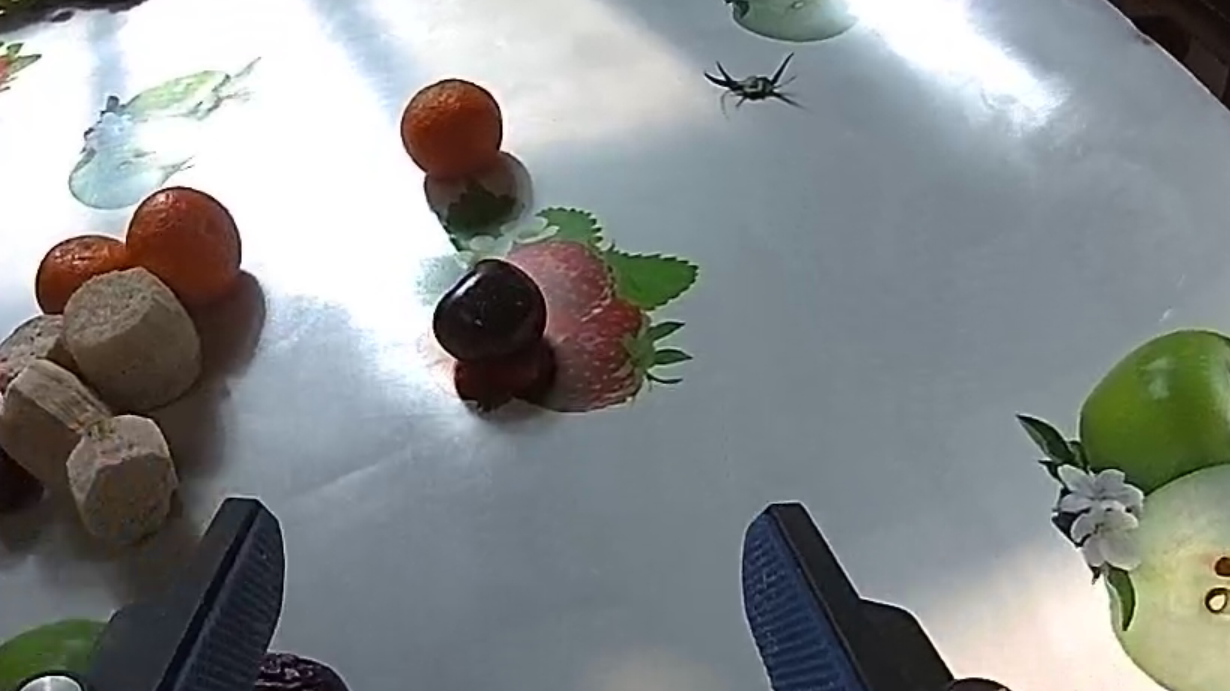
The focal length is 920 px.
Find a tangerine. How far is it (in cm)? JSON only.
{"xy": [450, 129], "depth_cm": 27.2}
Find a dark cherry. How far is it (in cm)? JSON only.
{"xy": [492, 312], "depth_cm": 21.8}
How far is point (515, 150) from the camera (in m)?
0.29
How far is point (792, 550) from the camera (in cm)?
10.2
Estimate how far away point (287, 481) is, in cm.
21.4
